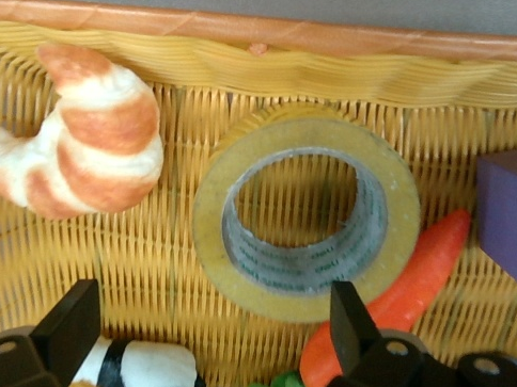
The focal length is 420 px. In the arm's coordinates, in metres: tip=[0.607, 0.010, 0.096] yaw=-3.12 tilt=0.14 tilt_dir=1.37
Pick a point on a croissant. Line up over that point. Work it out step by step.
Croissant: pixel (93, 159)
Spot straight below the gripper: (222, 252)
Gap right in the image ≈ -0.061 m
Gap up in the image ≈ 0.050 m
Image right, in the arm's axes = (cos(yaw), sin(yaw)) = (cos(-3.12), sin(-3.12)) = (-1.000, -0.022)
Image up, in the arm's axes = (-sin(yaw), cos(yaw)) = (0.022, -1.000)
Move = gap right × image right + gap up × image up = -0.061 × (-1.000, -0.022) + 0.050 × (0.022, -1.000) = (0.062, -0.049) m
Goal = tip + move = (0.607, 0.010) + (0.062, -0.049) = (0.669, -0.039) m
Length of the move = √(0.062² + (-0.049)²) = 0.079 m
Lined up before moving (within 0.02 m)? 0.079 ≥ 0.02, so no
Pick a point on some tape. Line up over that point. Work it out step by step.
Tape: pixel (281, 284)
Spot straight below the gripper: (222, 252)
Gap right in the image ≈ 0.030 m
Gap up in the image ≈ -0.025 m
Image right, in the arm's axes = (cos(yaw), sin(yaw)) = (cos(-3.12), sin(-3.12)) = (-1.000, -0.022)
Image up, in the arm's axes = (-sin(yaw), cos(yaw)) = (0.022, -1.000)
Move = gap right × image right + gap up × image up = 0.030 × (-1.000, -0.022) + (-0.025) × (0.022, -1.000) = (-0.031, 0.024) m
Goal = tip + move = (0.607, 0.010) + (-0.031, 0.024) = (0.576, 0.034) m
Length of the move = √((-0.031)² + 0.024²) = 0.039 m
Lined up before moving (within 0.02 m)? 0.039 ≥ 0.02, so no
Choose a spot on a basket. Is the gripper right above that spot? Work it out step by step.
Basket: pixel (452, 98)
Spot straight below the gripper: (222, 252)
Gap right in the image ≈ 0.124 m
Gap up in the image ≈ 0.073 m
Image right, in the arm's axes = (cos(yaw), sin(yaw)) = (cos(-3.12), sin(-3.12)) = (-1.000, -0.022)
Image up, in the arm's axes = (-sin(yaw), cos(yaw)) = (0.022, -1.000)
Move = gap right × image right + gap up × image up = 0.124 × (-1.000, -0.022) + 0.073 × (0.022, -1.000) = (-0.122, -0.076) m
Goal = tip + move = (0.607, 0.010) + (-0.122, -0.076) = (0.485, -0.066) m
Length of the move = √((-0.122)² + (-0.076)²) = 0.144 m
Lined up (within 0.02 m)? 0.144 ≥ 0.02, so no
